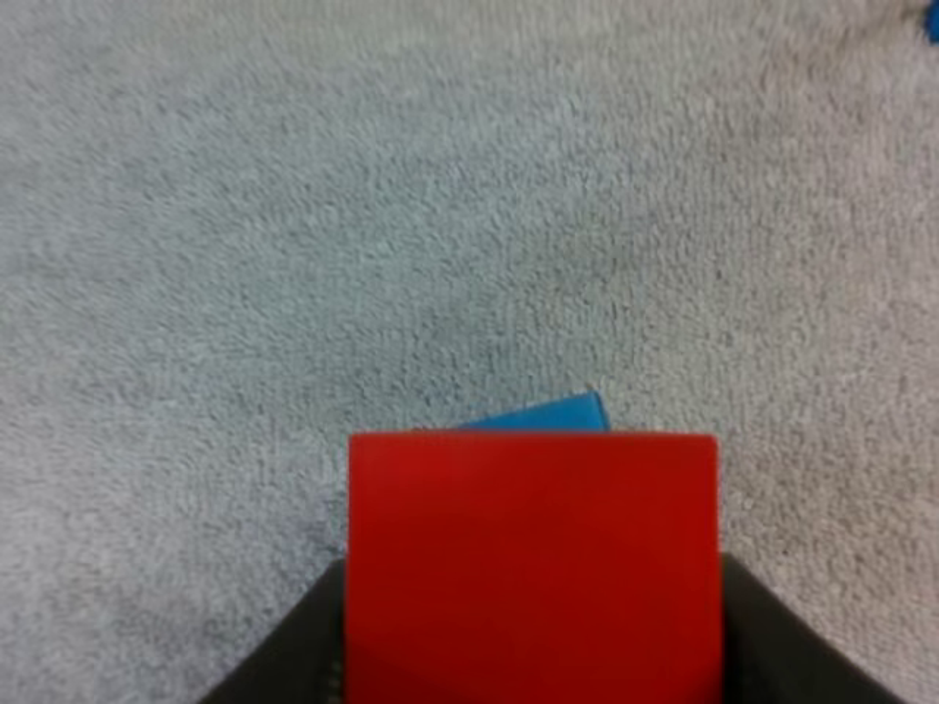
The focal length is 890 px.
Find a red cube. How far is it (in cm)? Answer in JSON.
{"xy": [531, 563], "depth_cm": 9.1}
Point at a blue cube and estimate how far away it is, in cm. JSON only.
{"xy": [550, 418], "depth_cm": 16.9}
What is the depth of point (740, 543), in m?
0.200
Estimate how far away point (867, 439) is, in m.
0.205
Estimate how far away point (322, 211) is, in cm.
21.1
